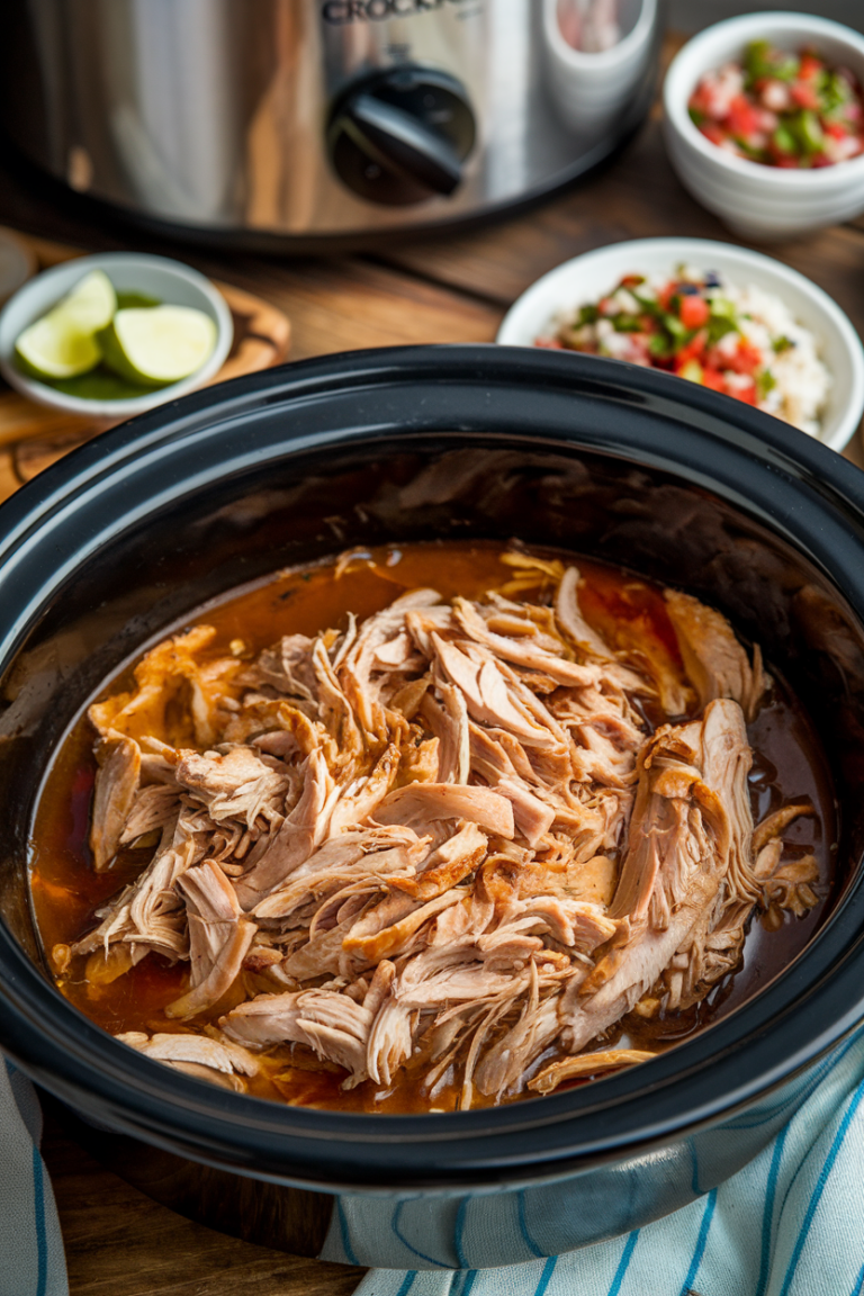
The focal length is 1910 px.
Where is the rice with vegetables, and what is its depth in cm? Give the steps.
Position in the image: (708, 341)
Edges: (559, 315), (829, 375)
Span in pixels = √((829 − 559)² + (375 − 315)²) = 277 px
True span ≈ 11.8 cm
Distance from the camera = focal length × true span / span in pixels = 1910 × 11.8 / 277 = 81.4 cm
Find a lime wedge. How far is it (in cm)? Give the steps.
Position in the image: (156, 343)
Edges: (102, 349), (215, 338)
Span in pixels = √((215 − 102)² + (349 − 338)²) = 114 px
True span ≈ 4.8 cm
Distance from the camera = focal length × true span / span in pixels = 1910 × 4.8 / 114 = 80.4 cm
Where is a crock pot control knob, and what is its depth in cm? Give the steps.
Position in the image: (402, 135)
Edges: (334, 167), (468, 105)
Span in pixels = √((468 − 334)² + (167 − 105)²) = 148 px
True span ≈ 6.1 cm
Distance from the camera = focal length × true span / span in pixels = 1910 × 6.1 / 148 = 78.7 cm
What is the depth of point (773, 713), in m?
0.667
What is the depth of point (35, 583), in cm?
62.7
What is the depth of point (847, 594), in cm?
61.7
